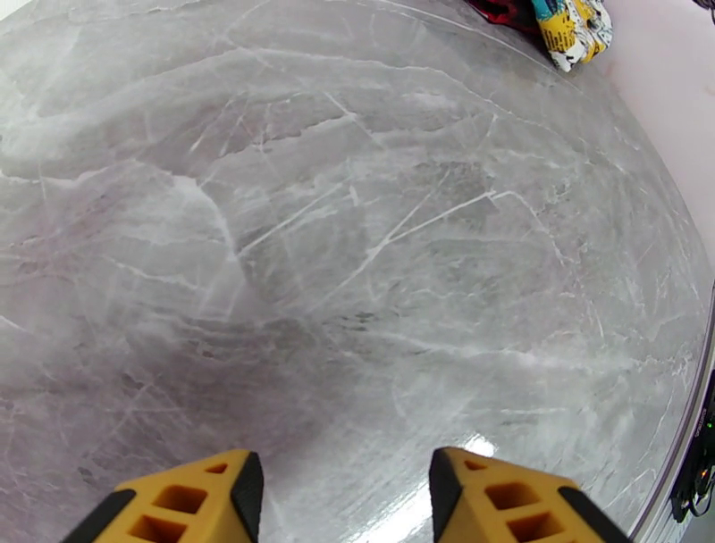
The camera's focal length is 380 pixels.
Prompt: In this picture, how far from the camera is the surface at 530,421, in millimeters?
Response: approximately 177 millimeters

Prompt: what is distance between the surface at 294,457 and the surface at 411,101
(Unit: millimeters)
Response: approximately 210 millimeters

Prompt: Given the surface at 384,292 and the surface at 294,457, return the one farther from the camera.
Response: the surface at 384,292

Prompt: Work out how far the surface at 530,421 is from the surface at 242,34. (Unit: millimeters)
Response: approximately 293 millimeters

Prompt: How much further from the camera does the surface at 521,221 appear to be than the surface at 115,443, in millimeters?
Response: approximately 93 millimeters

